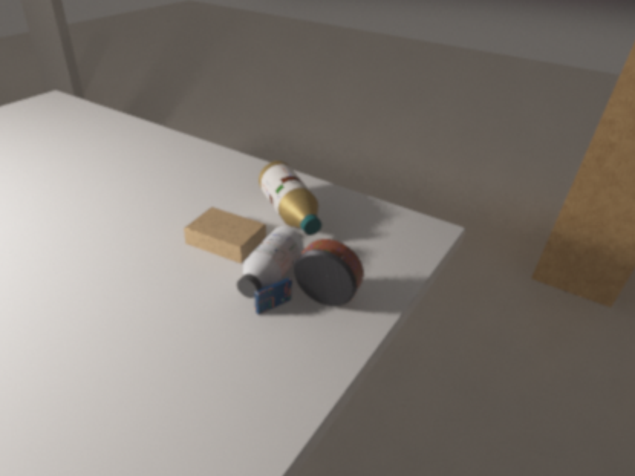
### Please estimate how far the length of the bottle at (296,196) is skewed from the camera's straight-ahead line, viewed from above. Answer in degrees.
26

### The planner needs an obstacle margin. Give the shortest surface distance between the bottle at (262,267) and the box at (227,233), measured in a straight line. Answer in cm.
2.3

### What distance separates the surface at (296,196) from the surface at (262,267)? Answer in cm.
16.2

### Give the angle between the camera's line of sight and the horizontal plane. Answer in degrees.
34

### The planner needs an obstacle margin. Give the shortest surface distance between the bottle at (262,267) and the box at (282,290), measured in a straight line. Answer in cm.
0.7

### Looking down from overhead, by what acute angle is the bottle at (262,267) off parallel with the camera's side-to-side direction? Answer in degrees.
66

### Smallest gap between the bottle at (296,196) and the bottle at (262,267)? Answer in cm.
3.4

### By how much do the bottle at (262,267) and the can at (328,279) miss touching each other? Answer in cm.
2.0

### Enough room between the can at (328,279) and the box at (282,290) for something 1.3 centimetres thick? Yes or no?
no

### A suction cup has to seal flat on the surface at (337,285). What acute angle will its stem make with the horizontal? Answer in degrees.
0

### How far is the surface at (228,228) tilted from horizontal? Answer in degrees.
0

